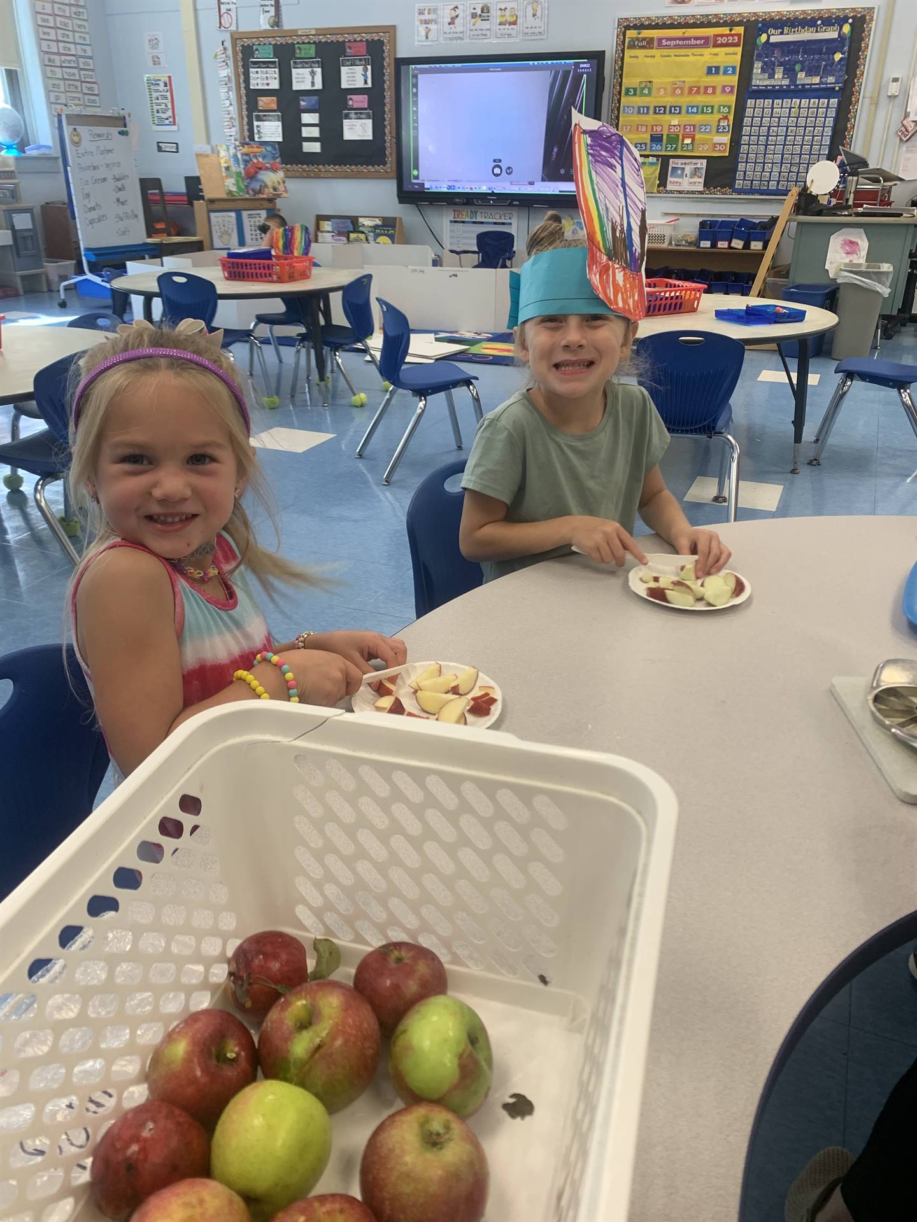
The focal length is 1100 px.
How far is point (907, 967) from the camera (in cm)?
143.9
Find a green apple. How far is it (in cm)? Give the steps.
Location: (442, 1056)
Opposite edges: (423, 1000), (462, 1116)
Size in pixels = √((462 - 423)² + (1116 - 1000)²) = 122 px
Actual size ≈ 7.5 cm
Depth = focal length × actual size / size in pixels = 1100 × 7.5 / 122 = 67.6 cm
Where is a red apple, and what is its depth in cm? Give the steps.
Location: (321, 1041)
Opposite edges: (284, 996), (362, 1093)
Size in pixels = √((362 - 284)² + (1093 - 996)²) = 124 px
Actual size ≈ 7.7 cm
Depth = focal length × actual size / size in pixels = 1100 × 7.7 / 124 = 68.3 cm
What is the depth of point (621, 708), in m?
1.03
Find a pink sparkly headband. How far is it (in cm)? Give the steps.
Location: (159, 353)
Opposite edges: (88, 373), (231, 379)
Size in pixels = √((231 - 88)² + (379 - 373)²) = 143 px
Actual size ≈ 13.2 cm
Depth = focal length × actual size / size in pixels = 1100 × 13.2 / 143 = 101.5 cm
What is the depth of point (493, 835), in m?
0.73
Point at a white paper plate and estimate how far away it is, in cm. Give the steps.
Location: (411, 695)
Opposite edges: (360, 687), (502, 697)
Size in pixels = √((502 - 360)² + (697 - 687)²) = 142 px
Actual size ≈ 13.3 cm
Depth = focal length × actual size / size in pixels = 1100 × 13.3 / 142 = 103.0 cm
